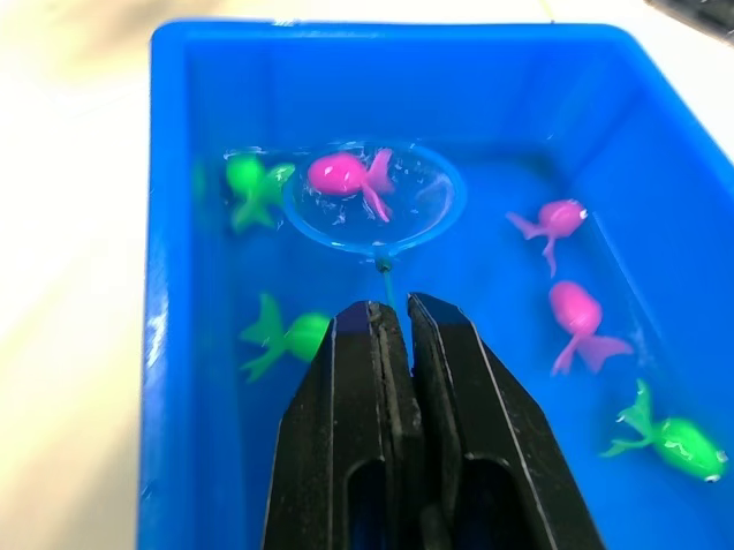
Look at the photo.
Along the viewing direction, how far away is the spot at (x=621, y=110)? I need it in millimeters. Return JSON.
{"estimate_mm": 189}

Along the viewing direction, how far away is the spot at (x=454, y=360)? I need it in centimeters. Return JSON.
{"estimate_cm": 6.8}

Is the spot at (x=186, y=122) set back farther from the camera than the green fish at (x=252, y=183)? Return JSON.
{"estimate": false}

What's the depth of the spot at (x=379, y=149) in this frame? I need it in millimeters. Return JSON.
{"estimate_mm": 198}

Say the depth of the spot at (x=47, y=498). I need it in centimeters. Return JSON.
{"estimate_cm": 13.4}

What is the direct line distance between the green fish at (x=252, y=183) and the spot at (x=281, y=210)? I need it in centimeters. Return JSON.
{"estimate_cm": 1.6}

